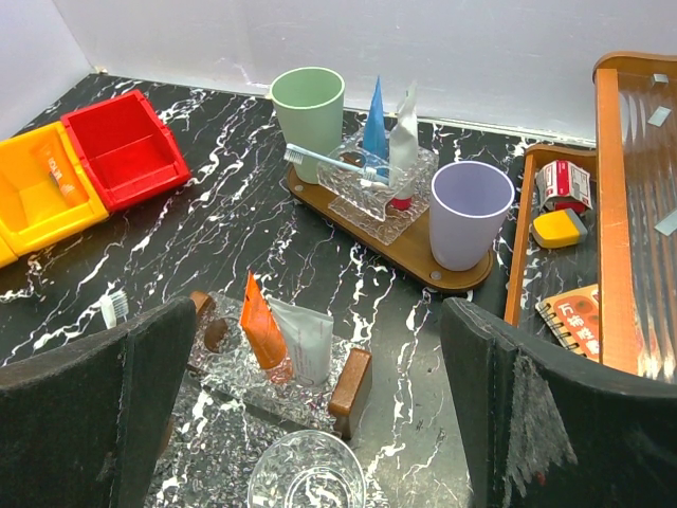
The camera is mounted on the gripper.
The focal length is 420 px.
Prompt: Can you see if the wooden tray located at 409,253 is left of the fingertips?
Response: no

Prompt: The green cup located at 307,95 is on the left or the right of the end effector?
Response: left

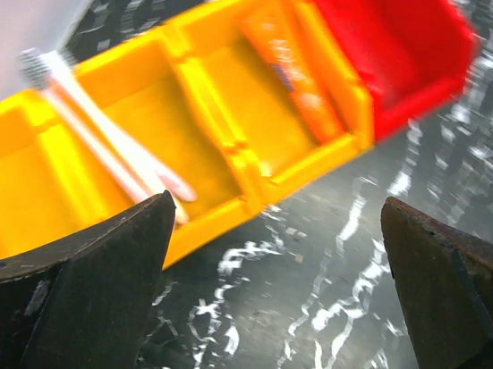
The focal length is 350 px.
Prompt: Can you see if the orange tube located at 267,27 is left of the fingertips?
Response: yes

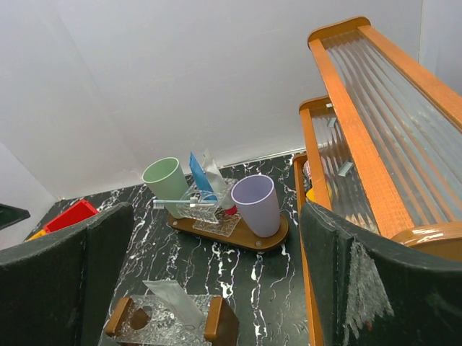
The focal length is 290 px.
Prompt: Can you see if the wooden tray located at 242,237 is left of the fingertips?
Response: no

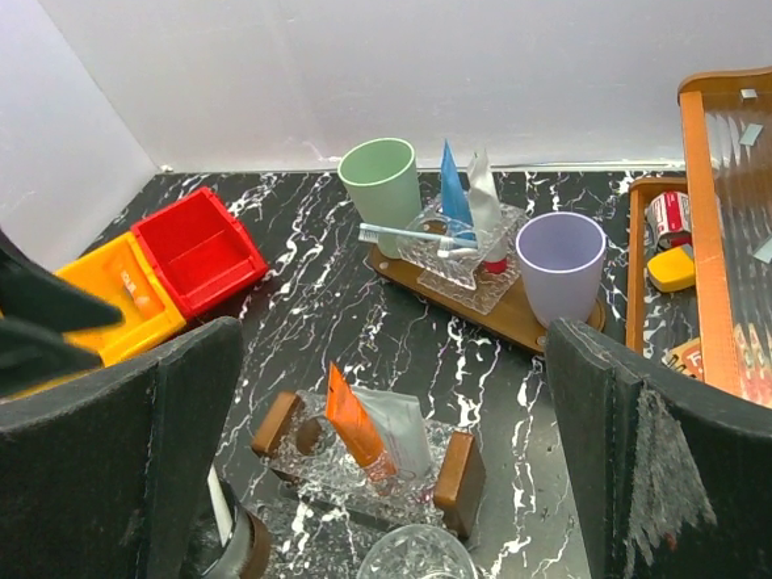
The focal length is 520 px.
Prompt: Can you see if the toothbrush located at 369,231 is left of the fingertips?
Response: yes

